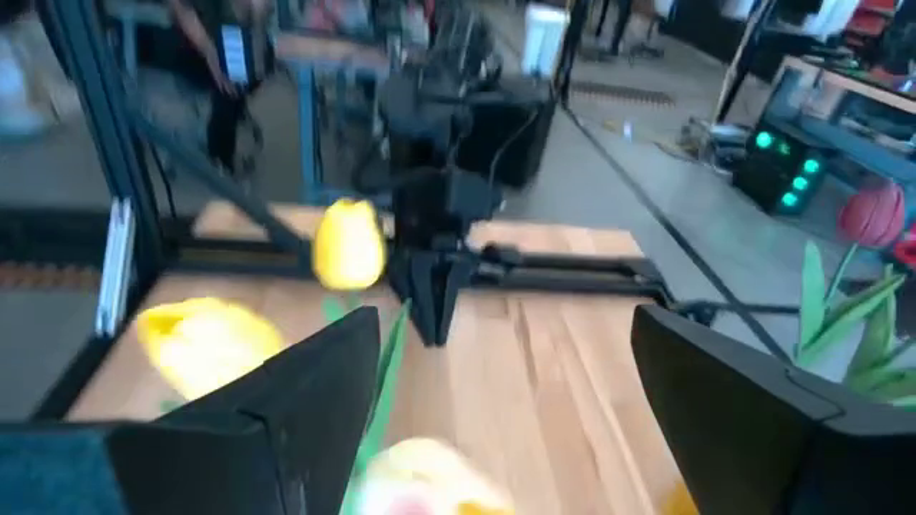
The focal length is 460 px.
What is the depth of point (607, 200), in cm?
289.8
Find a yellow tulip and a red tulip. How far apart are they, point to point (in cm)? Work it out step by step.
Yellow tulip: at (348, 245), depth ~ 22.7 cm
Red tulip: at (873, 209), depth ~ 31.6 cm
Gap in the image plane ~ 34.3 cm
Depth gap = 31.6 - 22.7 = 8.9 cm
Distance = sqrt(gap in the image plane**2 + depth gap**2) = sqrt(34.3**2 + 8.9**2) = 35.4 cm
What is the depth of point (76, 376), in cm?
48.7
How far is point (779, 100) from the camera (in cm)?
331.1
